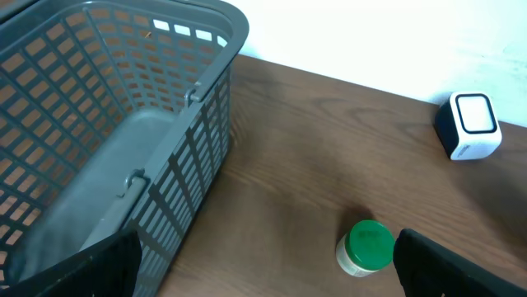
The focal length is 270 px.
How far away from the fingertips is the green-lidded jar (cm)? Tell me briefly.
Close to 32.8 centimeters.
